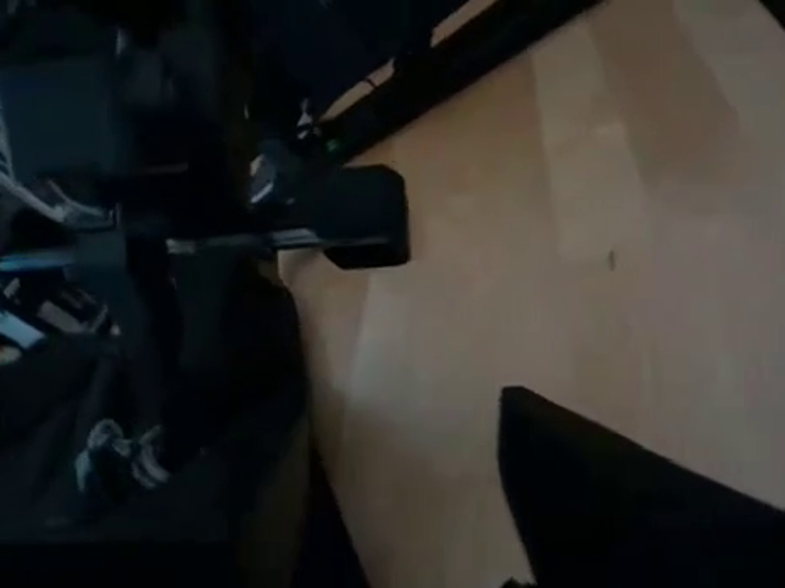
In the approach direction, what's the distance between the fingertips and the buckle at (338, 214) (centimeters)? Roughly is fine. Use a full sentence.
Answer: The fingertips would draw level with the buckle at (338, 214) after a forward move of 10 centimeters.
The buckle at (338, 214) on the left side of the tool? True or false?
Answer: true
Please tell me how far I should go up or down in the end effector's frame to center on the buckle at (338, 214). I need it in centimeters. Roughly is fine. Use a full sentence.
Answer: On the wrist cam picture, the buckle at (338, 214) is away from where the fingers aim, vertically, by 2 centimeters up.
